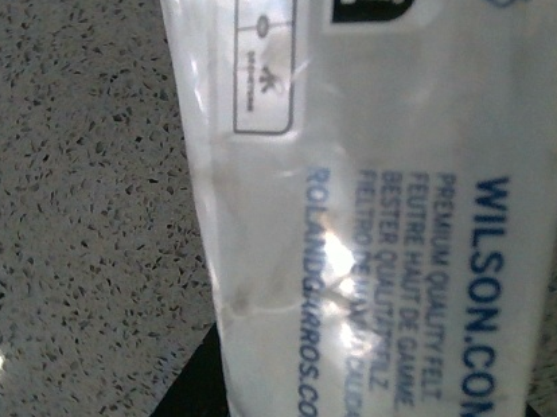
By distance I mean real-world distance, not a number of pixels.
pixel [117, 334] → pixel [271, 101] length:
12.6 centimetres
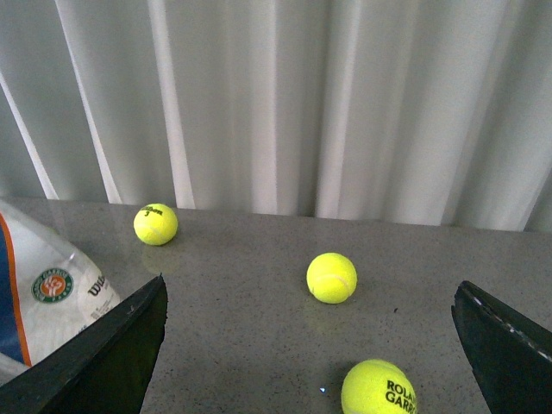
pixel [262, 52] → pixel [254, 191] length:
25.2 centimetres
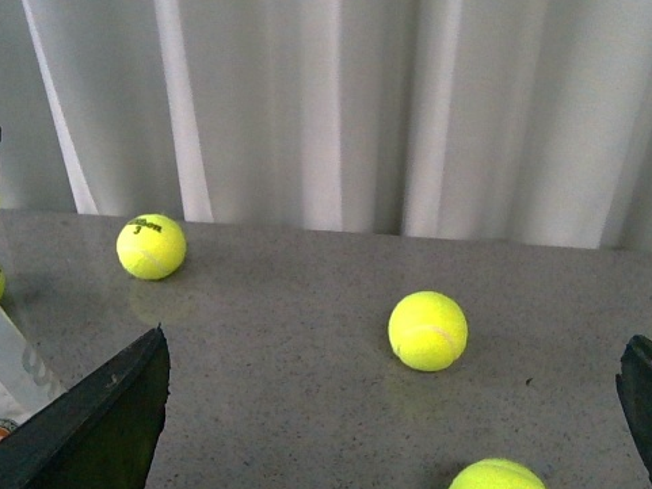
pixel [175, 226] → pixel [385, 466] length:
33.3 centimetres
